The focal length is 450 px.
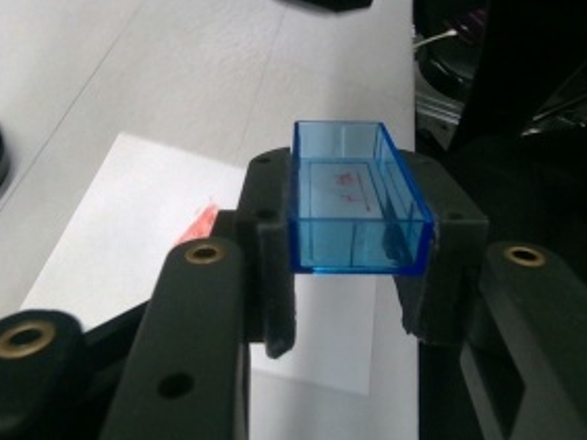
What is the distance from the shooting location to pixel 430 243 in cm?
8.7

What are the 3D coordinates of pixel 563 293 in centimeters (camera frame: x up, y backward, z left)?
(-1.2, -6.9, -4.2)

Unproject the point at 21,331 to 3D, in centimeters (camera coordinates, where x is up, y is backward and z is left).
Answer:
(-1.5, -6.3, 3.8)

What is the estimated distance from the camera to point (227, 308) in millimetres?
67

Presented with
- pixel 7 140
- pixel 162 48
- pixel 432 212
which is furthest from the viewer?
pixel 162 48

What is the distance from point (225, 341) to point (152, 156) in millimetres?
197

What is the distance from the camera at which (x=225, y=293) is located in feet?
0.230

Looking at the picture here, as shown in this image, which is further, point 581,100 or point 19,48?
point 581,100

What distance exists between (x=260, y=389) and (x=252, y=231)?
120mm

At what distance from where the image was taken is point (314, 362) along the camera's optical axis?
0.647 ft

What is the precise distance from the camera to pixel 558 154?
0.357 m

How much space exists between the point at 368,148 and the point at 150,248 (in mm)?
120

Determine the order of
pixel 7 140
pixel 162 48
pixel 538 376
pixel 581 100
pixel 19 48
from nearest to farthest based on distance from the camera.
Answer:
pixel 538 376, pixel 7 140, pixel 19 48, pixel 162 48, pixel 581 100

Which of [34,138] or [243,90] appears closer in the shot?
[34,138]

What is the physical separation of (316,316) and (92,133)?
0.149 m

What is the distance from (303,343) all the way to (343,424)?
0.038 metres

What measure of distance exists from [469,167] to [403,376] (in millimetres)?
177

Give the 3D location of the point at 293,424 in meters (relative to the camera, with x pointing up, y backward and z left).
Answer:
(-0.083, -0.181, 0.000)

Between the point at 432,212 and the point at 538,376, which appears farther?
the point at 432,212

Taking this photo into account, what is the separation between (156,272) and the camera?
0.668ft

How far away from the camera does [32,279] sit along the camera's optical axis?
0.621ft

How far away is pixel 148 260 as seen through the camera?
0.676ft

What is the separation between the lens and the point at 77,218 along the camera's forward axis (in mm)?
209
